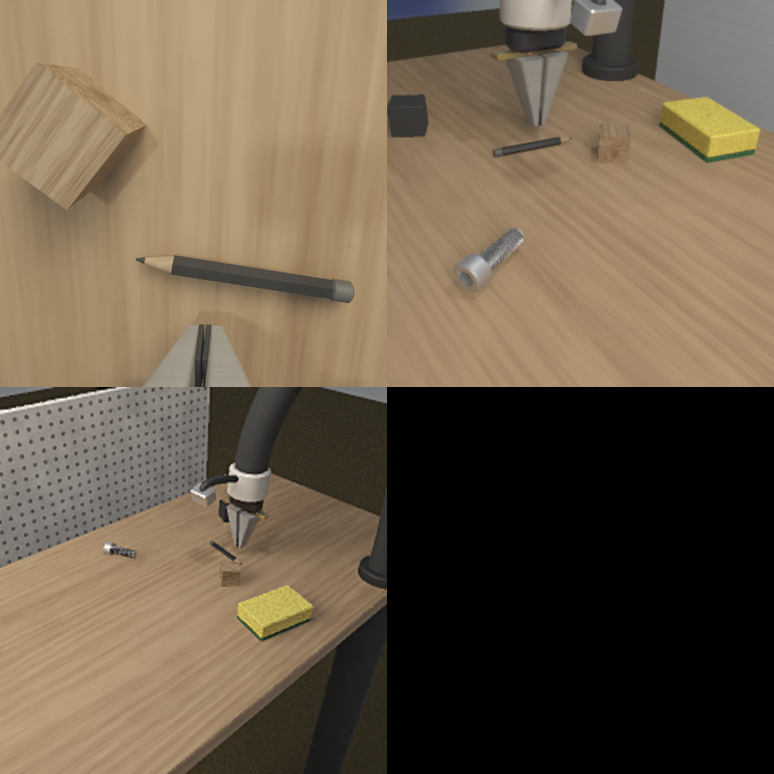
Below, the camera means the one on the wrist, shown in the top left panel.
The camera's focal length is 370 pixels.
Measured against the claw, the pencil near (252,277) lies right.
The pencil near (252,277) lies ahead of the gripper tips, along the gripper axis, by 12 mm.
